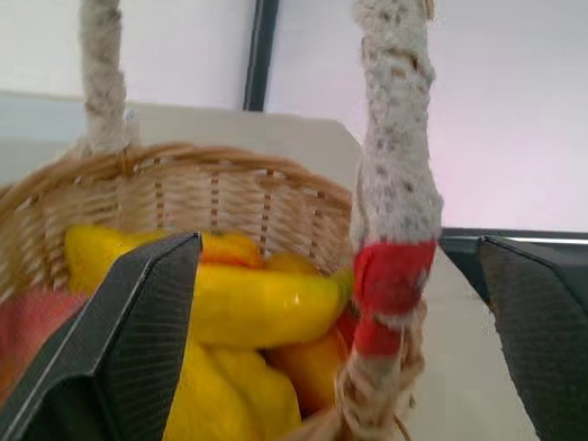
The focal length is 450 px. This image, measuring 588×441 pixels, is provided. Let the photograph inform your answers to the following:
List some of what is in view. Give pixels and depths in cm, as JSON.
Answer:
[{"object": "fruits", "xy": [245, 308], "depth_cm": 20.8}]

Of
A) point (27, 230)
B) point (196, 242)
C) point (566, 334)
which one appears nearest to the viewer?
point (566, 334)

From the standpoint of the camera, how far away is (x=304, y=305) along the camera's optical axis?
0.703 feet

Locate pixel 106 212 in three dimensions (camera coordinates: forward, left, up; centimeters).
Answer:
(25.3, 10.7, 0.5)

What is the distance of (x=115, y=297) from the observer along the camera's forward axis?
6.8 centimetres

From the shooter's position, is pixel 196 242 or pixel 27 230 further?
pixel 27 230

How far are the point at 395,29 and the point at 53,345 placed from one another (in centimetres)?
9.8

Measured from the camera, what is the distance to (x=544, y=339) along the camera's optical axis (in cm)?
7.5

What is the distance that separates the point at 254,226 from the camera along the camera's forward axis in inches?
11.51

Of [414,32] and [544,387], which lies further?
[414,32]

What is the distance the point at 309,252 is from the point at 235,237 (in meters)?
0.048

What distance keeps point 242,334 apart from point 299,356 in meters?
0.033

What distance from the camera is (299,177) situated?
0.902 ft

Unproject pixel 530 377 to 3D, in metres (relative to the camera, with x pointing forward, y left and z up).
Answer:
(0.080, -0.043, -0.029)

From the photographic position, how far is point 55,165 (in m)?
0.229

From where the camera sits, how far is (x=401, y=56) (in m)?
0.107

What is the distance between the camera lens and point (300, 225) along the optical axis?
28.5cm
